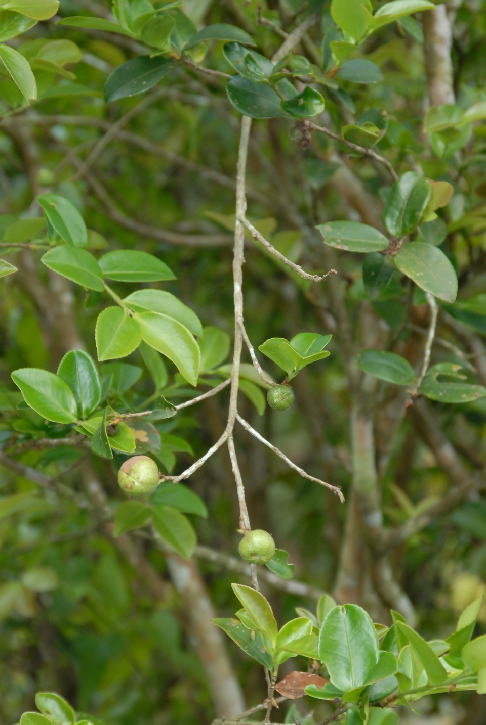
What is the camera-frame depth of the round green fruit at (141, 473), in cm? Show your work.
Opposite edges: (138, 455), (138, 497)
Real span across the view ~ 2.2 cm
Span in the image = 497 - 455 = 42 px
Focal length ~ 2490 px
Distance = focal length * real span / span in the image = 2490 * 2.2 / 42 = 130.4 cm
